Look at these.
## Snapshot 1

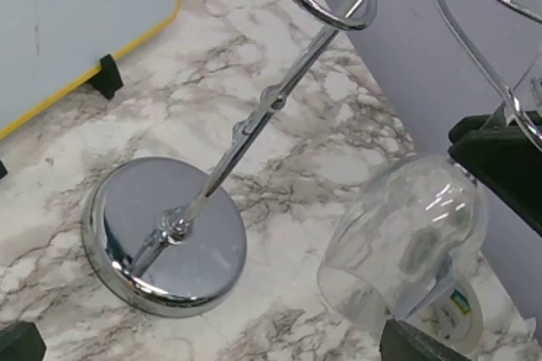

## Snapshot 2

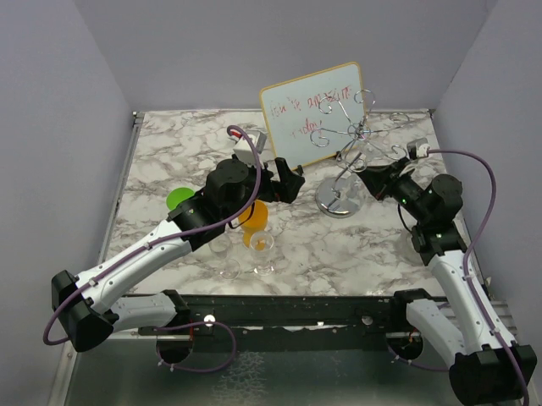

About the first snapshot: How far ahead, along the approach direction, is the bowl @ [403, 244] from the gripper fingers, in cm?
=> 10.6 cm or so.
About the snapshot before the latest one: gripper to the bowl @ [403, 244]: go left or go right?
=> The answer is right.
